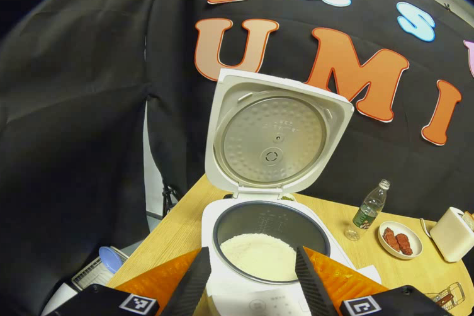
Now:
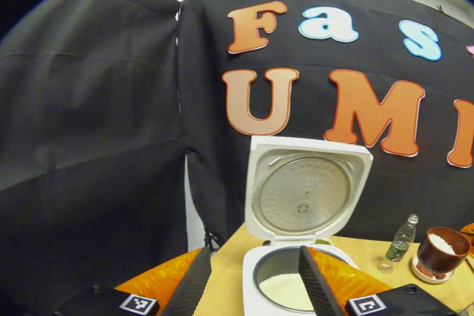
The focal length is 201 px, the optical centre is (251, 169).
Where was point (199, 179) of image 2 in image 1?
[159, 127]
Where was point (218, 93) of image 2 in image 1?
[188, 40]
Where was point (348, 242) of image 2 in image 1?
[313, 201]
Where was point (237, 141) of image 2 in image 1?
[202, 88]
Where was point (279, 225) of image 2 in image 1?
[244, 174]
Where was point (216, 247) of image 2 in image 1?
[174, 201]
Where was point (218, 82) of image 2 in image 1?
[190, 30]
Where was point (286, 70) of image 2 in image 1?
[266, 22]
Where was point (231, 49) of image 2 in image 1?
[211, 0]
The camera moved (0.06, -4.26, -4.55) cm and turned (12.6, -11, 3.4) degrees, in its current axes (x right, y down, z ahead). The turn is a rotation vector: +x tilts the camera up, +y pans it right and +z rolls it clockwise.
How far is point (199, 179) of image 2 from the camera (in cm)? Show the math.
Same point in image 1: (159, 127)
Lens distortion: too large to triangulate
Depth ≈ 99.8 cm
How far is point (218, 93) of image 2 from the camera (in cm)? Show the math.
Same point in image 1: (188, 40)
Lens distortion: too large to triangulate
Depth ≈ 84.4 cm
